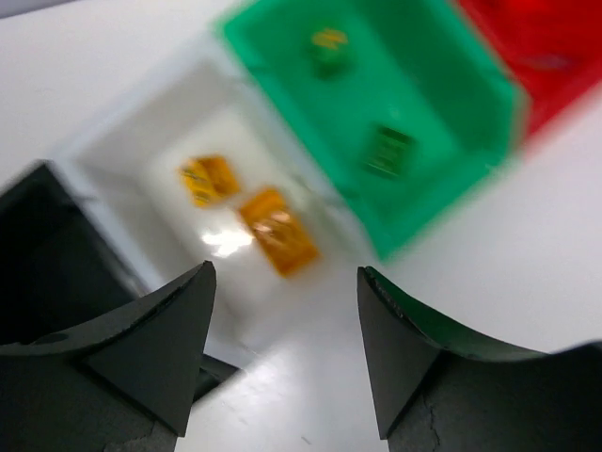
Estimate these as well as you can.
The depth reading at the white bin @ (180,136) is 28.6 centimetres.
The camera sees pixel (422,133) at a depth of 28.6 centimetres.
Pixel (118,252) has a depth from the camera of 20.9 centimetres.
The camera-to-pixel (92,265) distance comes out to 25.4 centimetres.
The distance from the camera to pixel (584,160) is 29.2 centimetres.
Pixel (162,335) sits 9.5 centimetres from the camera.
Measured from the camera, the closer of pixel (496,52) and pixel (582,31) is pixel (496,52).
